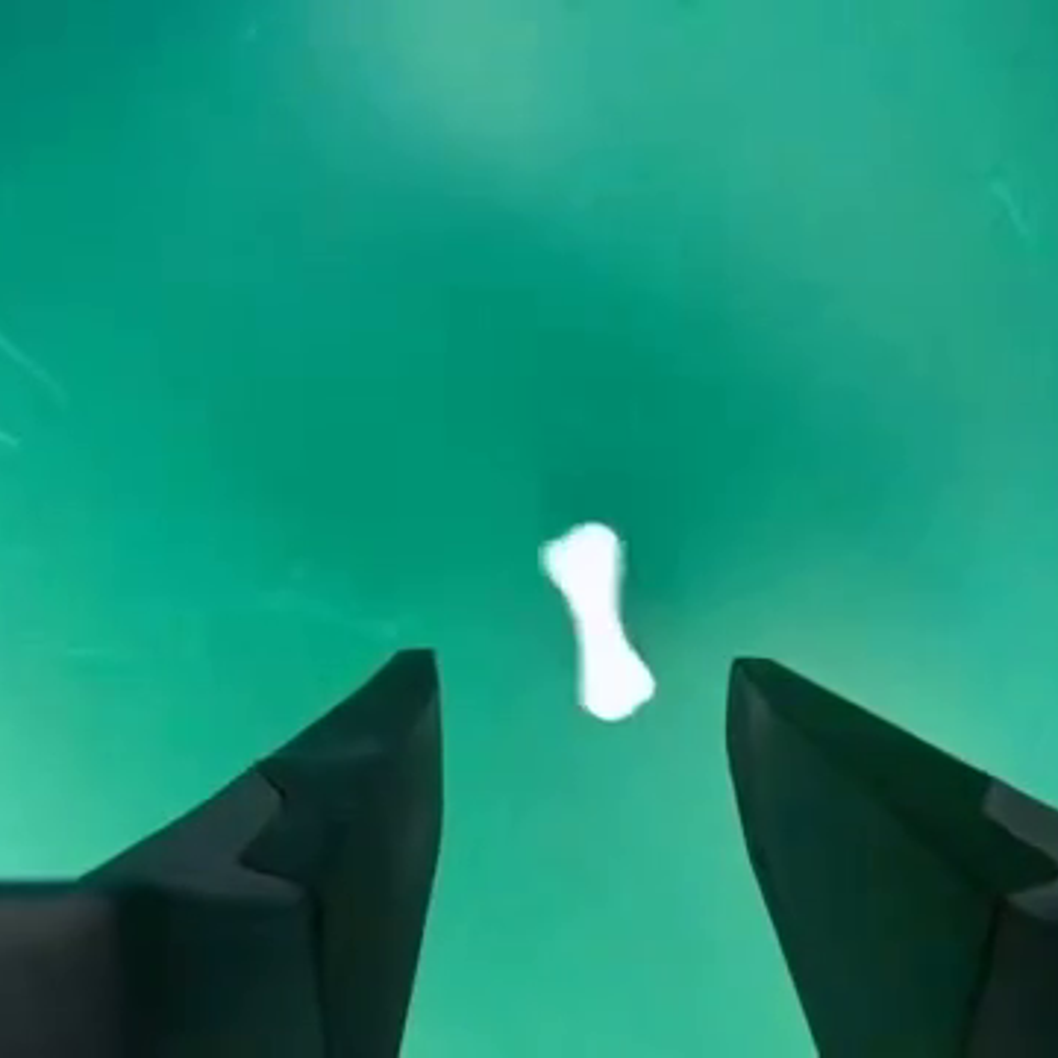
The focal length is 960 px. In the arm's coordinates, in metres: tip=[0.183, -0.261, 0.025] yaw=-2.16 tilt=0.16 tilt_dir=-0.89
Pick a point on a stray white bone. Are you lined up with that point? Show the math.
Stray white bone: pixel (595, 621)
Spot straight below the gripper: (567, 648)
Error right in the image ≈ 0.004 m
Error up in the image ≈ 0.004 m
Image right, in the arm's axes = (cos(yaw), sin(yaw)) = (cos(-2.16), sin(-2.16)) = (-0.556, -0.831)
Image up, in the arm's axes = (-sin(yaw), cos(yaw)) = (0.831, -0.556)
Move = error right · image right + error up · image up = 0.004 · (-0.556, -0.831) + 0.004 · (0.831, -0.556) = (0.001, -0.006) m
New position = tip + move = (0.183, -0.261) + (0.001, -0.006) = (0.184, -0.267) m
Length of the move = √(0.001² + (-0.006)²) = 0.006 m
Lined up (within 0.02 m)? 0.006 < 0.02, so yes
